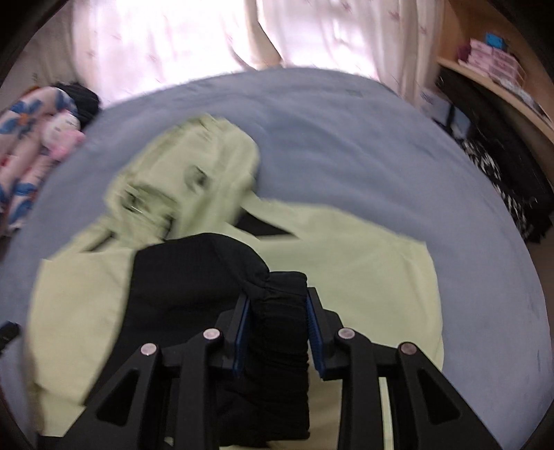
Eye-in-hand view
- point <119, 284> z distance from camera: 20 cm
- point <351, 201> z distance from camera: 27 cm
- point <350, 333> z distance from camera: 7 cm
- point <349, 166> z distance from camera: 31 cm
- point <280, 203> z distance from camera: 26 cm
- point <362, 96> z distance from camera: 51 cm
